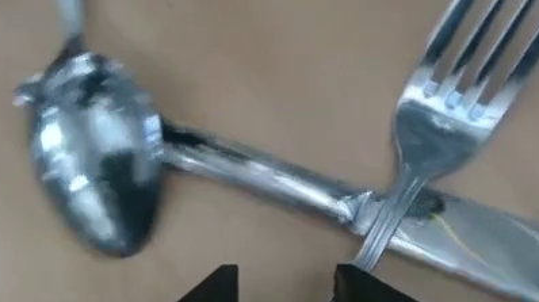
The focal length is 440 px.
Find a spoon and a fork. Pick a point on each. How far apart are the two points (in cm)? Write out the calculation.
Spoon: pixel (95, 137), depth ≈ 12.9 cm
Fork: pixel (447, 118), depth ≈ 12.1 cm
Gap in the image plane ≈ 10.0 cm
Depth gap = 12.9 - 12.1 = 0.8 cm
Total distance = √(gap in the image plane² + depth gap²) = √(10.0² + 0.8²) = 10.0 cm
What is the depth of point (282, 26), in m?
0.133
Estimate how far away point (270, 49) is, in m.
0.132
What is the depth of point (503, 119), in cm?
12.0
